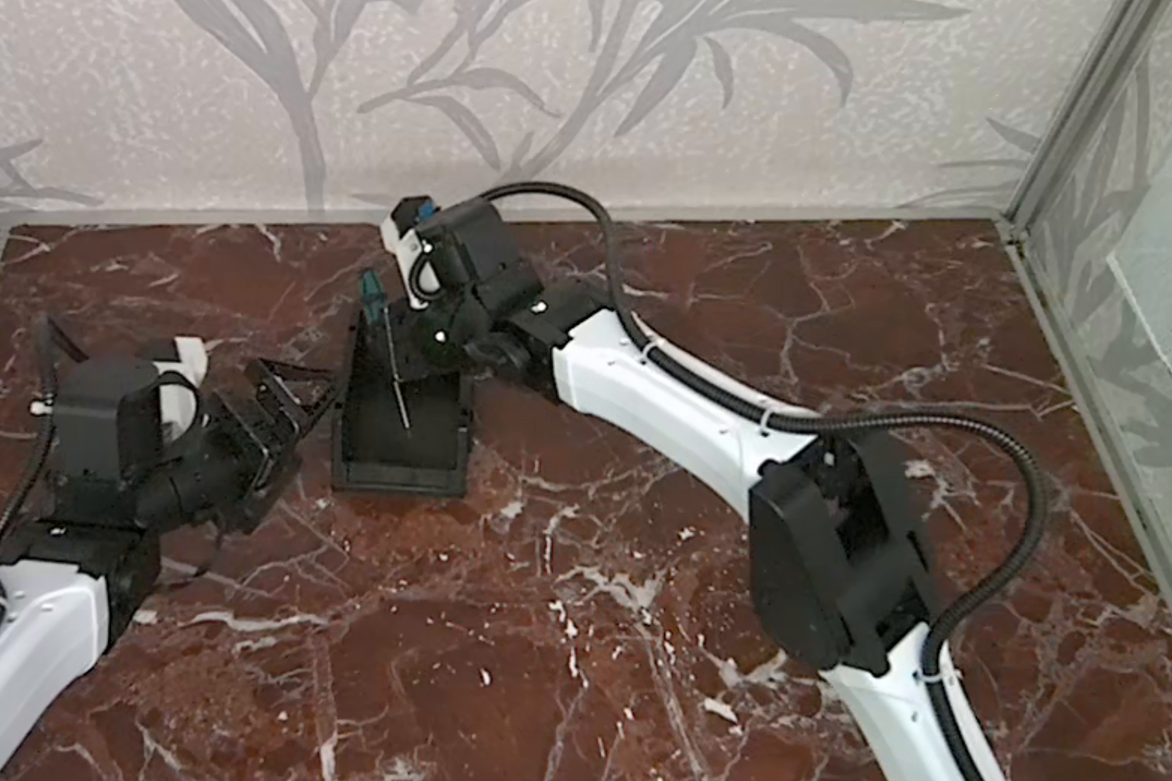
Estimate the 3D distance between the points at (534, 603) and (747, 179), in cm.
56.5
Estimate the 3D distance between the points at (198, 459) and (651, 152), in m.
0.675
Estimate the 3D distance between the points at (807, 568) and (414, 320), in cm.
40.4
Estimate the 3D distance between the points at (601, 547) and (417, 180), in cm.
45.7
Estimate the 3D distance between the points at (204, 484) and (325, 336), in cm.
40.3
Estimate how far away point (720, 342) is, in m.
1.134
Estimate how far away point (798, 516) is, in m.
0.590
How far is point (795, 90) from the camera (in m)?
1.160
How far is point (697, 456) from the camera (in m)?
0.661
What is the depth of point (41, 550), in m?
0.638
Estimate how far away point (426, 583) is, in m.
0.959
